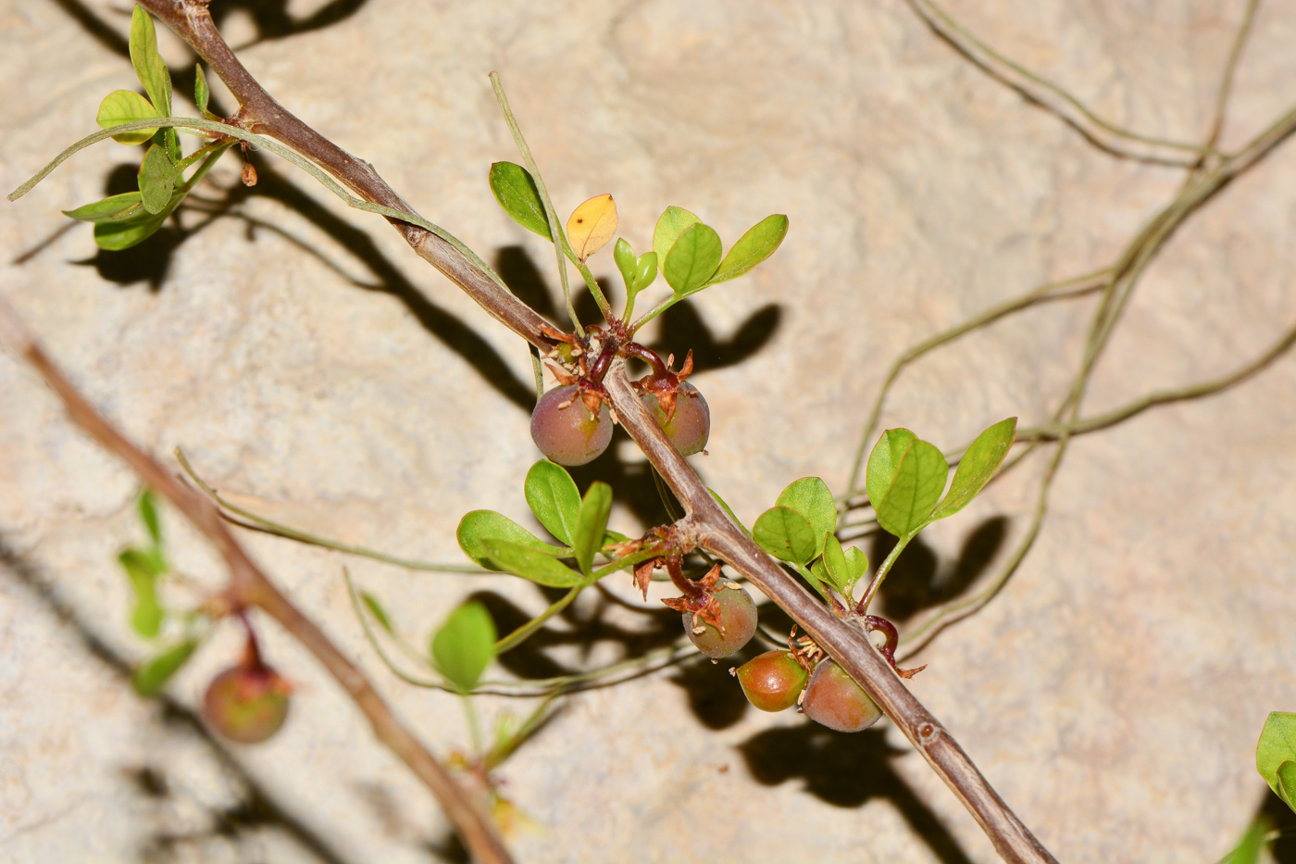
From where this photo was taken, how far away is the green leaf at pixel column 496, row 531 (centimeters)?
14.4
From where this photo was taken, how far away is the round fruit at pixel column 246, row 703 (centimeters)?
11.9
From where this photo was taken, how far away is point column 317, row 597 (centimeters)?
17.6
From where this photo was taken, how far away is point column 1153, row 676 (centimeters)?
19.6
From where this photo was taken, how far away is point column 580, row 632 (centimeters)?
18.2
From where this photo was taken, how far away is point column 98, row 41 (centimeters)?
19.3
